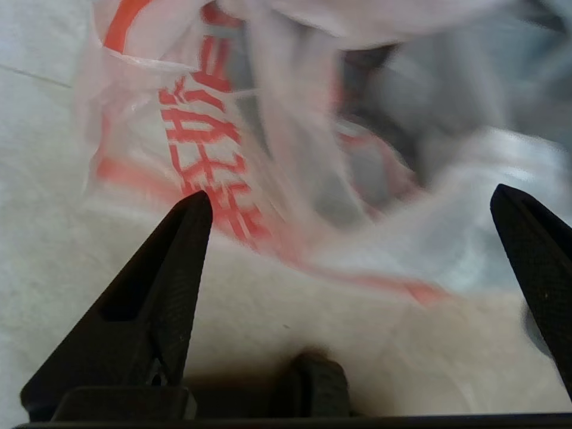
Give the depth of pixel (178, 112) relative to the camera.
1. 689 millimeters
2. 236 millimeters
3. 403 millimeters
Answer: 3
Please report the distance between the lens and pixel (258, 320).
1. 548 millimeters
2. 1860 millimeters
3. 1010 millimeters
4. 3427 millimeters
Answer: 1
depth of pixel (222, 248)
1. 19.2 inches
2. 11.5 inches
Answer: 1
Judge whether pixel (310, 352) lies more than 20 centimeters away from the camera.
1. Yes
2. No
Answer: 1
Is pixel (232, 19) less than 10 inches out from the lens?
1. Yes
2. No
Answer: 2
